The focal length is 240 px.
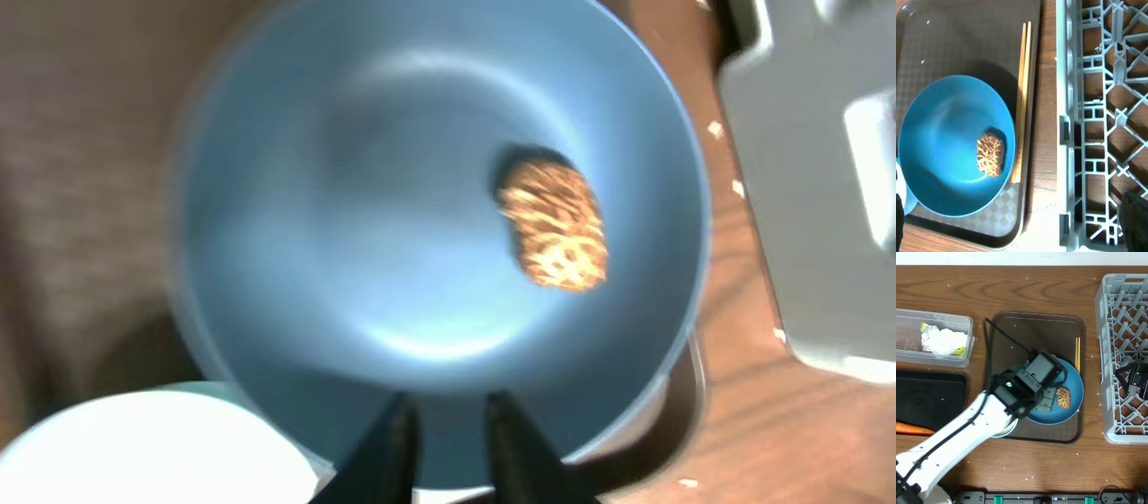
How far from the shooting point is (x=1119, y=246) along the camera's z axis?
284 mm

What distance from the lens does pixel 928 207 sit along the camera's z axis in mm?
341

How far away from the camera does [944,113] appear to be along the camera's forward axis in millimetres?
405

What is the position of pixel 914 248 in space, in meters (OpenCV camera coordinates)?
(-0.186, 0.213, 0.407)

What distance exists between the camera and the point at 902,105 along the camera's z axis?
17.61 inches

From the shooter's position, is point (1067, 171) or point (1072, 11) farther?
point (1072, 11)

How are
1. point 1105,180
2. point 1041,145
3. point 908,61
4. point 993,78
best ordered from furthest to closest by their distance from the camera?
point 908,61 → point 993,78 → point 1041,145 → point 1105,180

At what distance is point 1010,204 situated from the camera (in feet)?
1.150

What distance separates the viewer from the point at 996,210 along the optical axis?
35.7 centimetres

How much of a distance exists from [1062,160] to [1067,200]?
3.9 centimetres

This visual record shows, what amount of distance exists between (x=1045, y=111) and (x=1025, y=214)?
149 mm

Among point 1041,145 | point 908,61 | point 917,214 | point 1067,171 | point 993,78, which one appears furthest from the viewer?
point 908,61

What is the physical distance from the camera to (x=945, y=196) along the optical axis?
14.39 inches

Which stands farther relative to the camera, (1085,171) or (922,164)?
(922,164)

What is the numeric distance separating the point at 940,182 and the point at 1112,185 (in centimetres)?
25.8

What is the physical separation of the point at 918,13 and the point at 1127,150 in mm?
442

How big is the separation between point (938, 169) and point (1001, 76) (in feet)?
0.604

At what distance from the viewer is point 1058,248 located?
0.227 m

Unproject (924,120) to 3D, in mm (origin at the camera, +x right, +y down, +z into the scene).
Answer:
(-165, -10, 398)

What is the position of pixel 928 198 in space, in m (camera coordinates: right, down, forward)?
(-0.142, 0.109, 0.356)

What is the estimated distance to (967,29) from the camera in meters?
0.411

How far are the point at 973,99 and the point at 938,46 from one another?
134 millimetres
